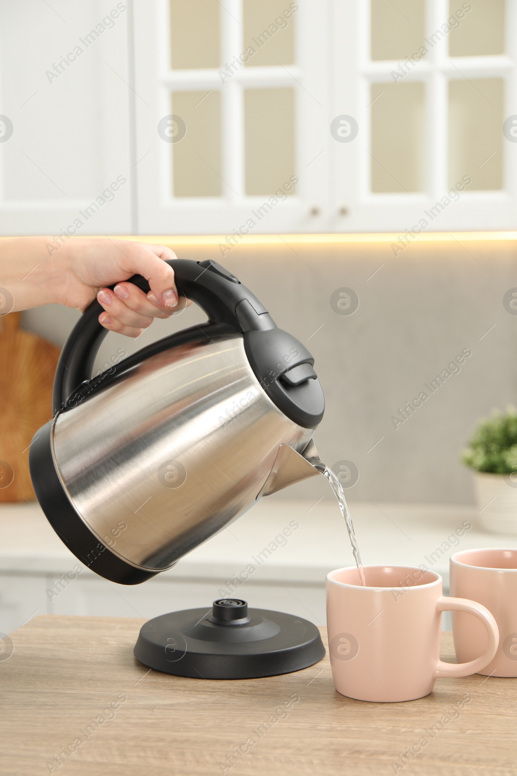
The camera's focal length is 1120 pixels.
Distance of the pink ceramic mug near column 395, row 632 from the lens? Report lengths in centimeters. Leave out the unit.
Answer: 83.6
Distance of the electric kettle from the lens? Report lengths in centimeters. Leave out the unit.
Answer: 87.0
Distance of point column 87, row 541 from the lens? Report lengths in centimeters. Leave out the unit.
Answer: 87.0
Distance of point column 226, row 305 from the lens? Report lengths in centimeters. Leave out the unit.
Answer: 87.5
